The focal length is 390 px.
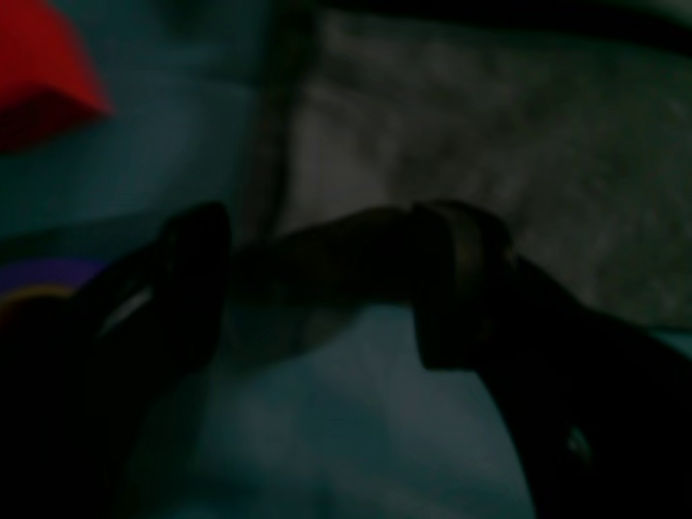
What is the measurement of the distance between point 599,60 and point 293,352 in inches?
6.17

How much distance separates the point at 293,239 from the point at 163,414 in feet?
0.226

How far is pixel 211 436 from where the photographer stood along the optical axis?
12.4 centimetres

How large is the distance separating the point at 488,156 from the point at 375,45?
0.181 ft

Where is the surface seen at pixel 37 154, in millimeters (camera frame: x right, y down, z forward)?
(-97, -33, 119)

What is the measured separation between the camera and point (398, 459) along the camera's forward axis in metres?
0.134

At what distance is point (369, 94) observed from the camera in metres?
0.136

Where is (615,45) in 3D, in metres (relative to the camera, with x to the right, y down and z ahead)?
(0.103, -0.082, 0.152)

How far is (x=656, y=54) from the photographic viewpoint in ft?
0.507

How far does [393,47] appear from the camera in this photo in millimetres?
139

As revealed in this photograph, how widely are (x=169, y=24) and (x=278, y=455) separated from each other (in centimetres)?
14.4

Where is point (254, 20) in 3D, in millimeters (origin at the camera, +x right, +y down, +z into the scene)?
(-30, -78, 127)

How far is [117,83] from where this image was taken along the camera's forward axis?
122 mm

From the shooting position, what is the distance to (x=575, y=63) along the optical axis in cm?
14.9

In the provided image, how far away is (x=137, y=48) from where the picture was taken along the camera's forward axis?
12.3cm

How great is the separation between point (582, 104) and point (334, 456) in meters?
0.154

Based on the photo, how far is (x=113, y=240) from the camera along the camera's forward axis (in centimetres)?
12.0

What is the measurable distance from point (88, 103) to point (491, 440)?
17.0cm
